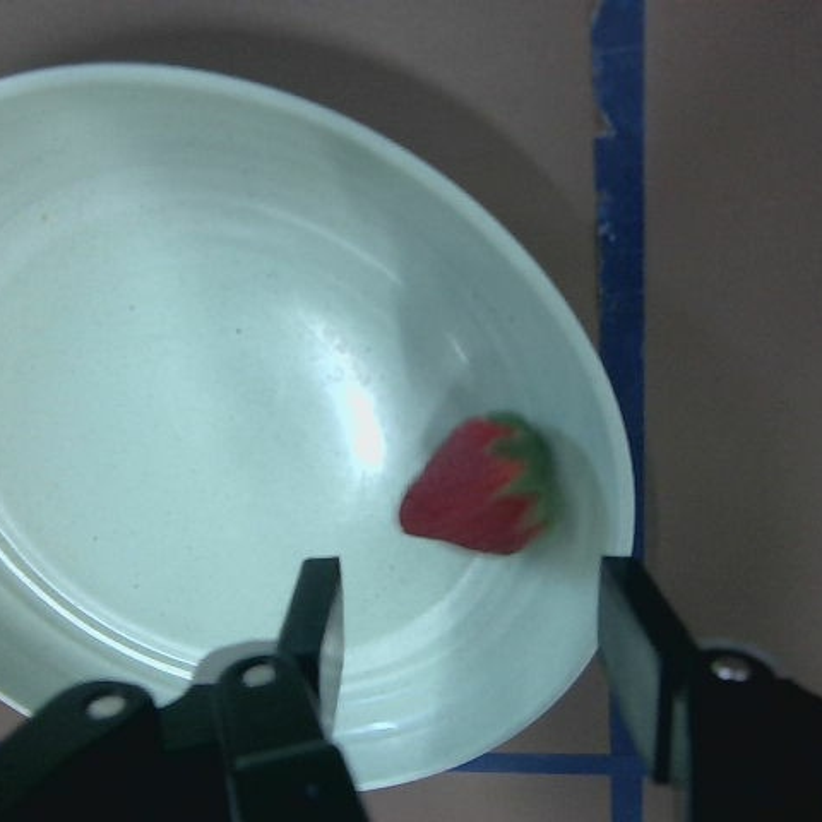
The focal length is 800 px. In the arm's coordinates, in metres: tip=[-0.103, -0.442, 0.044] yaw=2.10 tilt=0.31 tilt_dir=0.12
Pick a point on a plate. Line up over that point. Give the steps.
Plate: at (178, 317)
Spot straight below the gripper: (482, 514)
Gap right in the picture ≈ -0.071 m
Gap up in the picture ≈ 0.043 m
Picture right, in the arm's axes = (cos(yaw), sin(yaw)) = (cos(2.10), sin(2.10)) = (-0.505, 0.863)
Picture up, in the arm's axes = (-sin(yaw), cos(yaw)) = (-0.863, -0.505)
Move = gap right × picture right + gap up × picture up = -0.071 × (-0.505, 0.863) + 0.043 × (-0.863, -0.505) = (-0.001, -0.083) m
New position = tip + move = (-0.103, -0.442) + (-0.001, -0.083) = (-0.104, -0.525) m
Length of the move = √((-0.001)² + (-0.083)²) = 0.083 m
Lined up before the move (within 0.02 m)? 0.083 ≥ 0.02, so no
